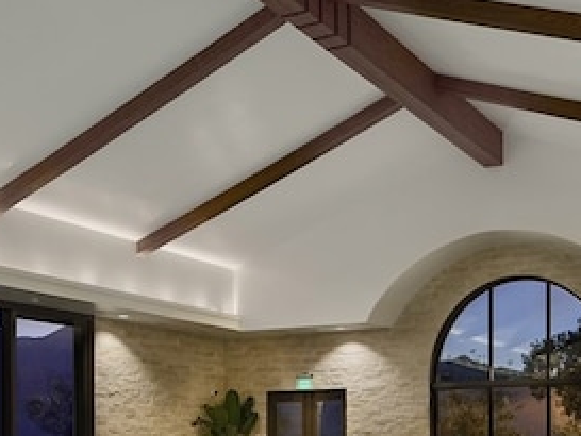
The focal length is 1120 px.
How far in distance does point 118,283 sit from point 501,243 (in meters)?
5.20

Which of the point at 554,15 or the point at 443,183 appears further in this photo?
the point at 443,183

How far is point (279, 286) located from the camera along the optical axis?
15708 mm

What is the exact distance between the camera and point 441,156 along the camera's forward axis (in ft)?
46.9

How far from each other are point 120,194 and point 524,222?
5074mm

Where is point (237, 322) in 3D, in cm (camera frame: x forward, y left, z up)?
(1595, 76, -150)

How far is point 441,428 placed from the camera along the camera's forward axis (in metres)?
15.7

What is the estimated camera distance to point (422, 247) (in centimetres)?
1463

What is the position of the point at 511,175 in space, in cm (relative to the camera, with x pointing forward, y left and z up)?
(1405, -279, 54)

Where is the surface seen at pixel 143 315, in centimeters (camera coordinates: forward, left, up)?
(1472, 193, -129)

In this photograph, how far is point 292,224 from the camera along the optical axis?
15244mm

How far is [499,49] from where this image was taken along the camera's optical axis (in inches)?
388

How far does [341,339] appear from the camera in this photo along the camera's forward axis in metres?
16.2

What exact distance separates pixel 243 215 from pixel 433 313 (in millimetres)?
3181

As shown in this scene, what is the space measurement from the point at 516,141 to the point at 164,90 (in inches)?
209

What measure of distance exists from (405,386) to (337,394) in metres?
1.17

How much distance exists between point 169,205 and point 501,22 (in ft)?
19.5

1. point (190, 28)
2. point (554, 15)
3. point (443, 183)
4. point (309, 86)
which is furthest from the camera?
point (443, 183)

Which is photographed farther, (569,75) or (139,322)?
(139,322)

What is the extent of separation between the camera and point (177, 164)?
12.3 meters

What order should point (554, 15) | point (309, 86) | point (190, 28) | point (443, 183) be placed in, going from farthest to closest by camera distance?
point (443, 183) > point (309, 86) > point (190, 28) > point (554, 15)

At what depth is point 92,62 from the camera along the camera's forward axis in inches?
383
